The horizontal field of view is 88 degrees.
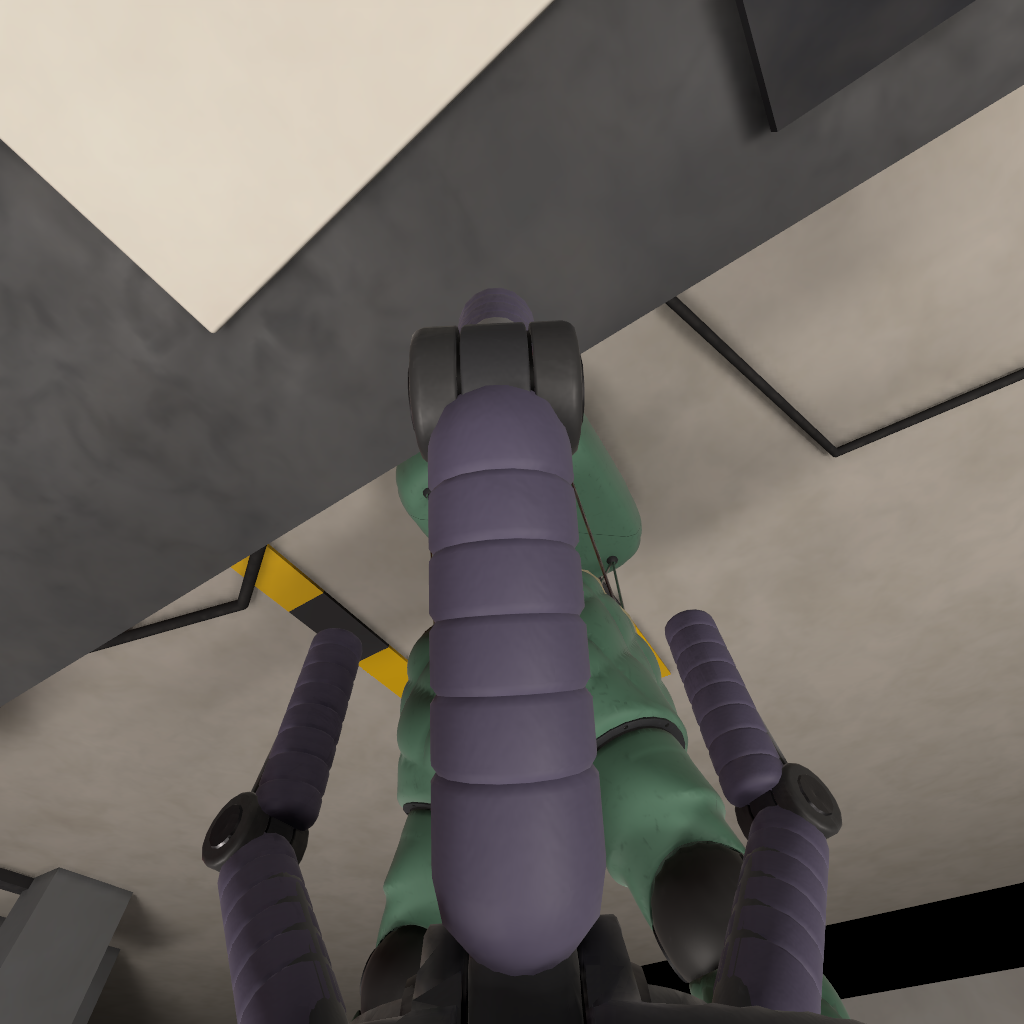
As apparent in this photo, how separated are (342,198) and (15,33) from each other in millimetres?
115

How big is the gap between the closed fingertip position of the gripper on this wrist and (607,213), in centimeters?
17.5

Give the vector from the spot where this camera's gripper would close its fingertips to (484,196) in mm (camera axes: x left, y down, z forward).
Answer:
(11, -144, 91)

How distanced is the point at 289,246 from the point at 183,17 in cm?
7.4

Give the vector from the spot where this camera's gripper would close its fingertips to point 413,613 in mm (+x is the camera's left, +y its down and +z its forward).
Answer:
(302, 301, 1489)

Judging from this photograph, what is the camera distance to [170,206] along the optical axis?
0.21m

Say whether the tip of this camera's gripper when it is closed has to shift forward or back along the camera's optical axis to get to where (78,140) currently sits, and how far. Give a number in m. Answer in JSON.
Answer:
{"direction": "forward", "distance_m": 0.069}

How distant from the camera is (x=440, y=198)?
22.3cm

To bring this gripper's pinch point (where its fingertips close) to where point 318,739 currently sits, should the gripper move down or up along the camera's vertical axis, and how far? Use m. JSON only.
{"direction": "down", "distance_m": 0.041}

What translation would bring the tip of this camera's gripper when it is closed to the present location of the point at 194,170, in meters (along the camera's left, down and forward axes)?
(0.124, -0.145, 0.075)

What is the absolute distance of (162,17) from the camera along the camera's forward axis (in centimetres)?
18.2

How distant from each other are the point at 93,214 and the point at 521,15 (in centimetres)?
18.4

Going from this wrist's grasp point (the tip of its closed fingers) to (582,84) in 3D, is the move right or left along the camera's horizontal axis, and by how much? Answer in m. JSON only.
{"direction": "right", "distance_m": 0.028}

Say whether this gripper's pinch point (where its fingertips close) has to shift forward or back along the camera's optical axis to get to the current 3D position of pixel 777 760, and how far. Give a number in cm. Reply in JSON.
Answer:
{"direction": "back", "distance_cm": 2.1}

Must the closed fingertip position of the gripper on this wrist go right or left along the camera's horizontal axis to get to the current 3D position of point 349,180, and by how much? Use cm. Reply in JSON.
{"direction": "left", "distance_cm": 6.4}

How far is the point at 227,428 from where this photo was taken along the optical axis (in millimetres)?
282

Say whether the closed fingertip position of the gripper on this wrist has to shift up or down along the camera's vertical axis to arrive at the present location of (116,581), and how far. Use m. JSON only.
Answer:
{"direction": "down", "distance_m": 0.034}

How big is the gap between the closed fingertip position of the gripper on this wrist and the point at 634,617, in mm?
1614

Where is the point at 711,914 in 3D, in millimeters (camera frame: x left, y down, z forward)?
(-173, 350, 458)

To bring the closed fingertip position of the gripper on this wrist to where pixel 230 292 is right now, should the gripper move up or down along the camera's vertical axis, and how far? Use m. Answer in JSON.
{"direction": "up", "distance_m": 0.109}
